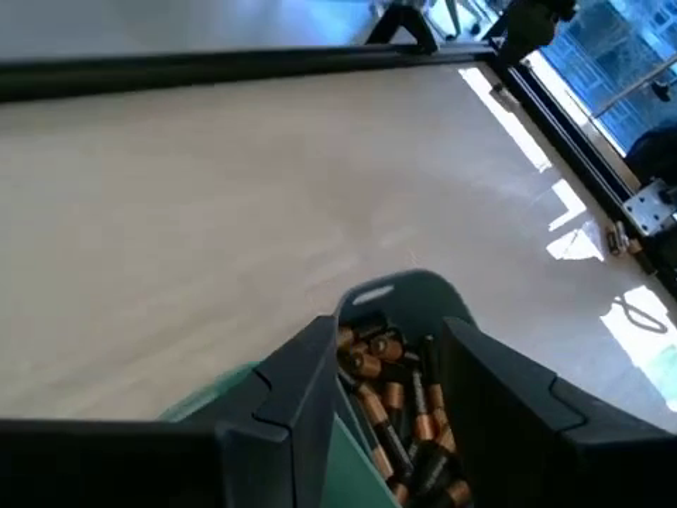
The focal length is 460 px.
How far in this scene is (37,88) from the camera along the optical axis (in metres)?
0.291

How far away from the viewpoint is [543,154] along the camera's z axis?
0.599m

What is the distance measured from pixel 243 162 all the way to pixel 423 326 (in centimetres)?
18.2

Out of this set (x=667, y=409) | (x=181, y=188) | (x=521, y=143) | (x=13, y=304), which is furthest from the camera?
(x=521, y=143)

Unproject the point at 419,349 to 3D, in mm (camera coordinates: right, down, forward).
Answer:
(56, 66, 314)

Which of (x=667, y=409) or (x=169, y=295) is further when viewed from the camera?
(x=667, y=409)

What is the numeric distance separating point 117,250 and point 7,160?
0.274ft

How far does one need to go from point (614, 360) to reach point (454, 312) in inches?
10.21

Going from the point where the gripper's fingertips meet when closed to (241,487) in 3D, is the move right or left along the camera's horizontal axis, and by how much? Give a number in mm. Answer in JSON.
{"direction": "left", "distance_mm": 18}

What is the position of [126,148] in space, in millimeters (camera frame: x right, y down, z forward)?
(-145, -72, 309)

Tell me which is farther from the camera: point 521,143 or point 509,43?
point 521,143

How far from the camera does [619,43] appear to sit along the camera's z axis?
2737 mm

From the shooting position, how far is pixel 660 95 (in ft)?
2.904

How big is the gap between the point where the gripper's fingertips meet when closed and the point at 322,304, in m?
0.215

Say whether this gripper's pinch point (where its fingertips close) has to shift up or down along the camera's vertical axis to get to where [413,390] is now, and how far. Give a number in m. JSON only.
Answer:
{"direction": "down", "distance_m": 0.071}

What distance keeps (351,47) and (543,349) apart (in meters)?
0.356

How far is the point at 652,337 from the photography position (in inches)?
20.05

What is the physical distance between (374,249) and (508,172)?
25.0cm

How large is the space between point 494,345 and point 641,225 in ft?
2.041

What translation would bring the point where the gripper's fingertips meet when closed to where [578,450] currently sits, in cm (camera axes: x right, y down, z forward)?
(1.8, 0.1, -5.9)

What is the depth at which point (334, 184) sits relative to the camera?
38.8cm

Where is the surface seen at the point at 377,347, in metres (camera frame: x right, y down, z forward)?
(0.025, 0.060, 0.294)

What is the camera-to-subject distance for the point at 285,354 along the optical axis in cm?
8.2

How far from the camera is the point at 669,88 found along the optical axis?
875mm

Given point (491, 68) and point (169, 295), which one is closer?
point (169, 295)

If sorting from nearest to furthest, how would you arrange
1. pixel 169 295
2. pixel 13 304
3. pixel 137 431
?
pixel 137 431 → pixel 13 304 → pixel 169 295

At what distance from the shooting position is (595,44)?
2827 millimetres
